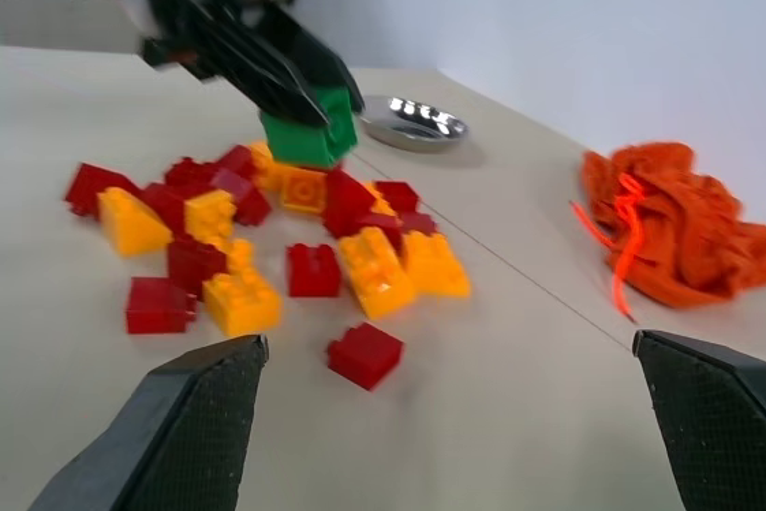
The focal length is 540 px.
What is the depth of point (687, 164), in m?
0.568
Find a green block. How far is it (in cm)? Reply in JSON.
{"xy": [295, 144], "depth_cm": 28.6}
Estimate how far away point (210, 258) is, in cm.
29.4
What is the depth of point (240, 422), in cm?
8.8
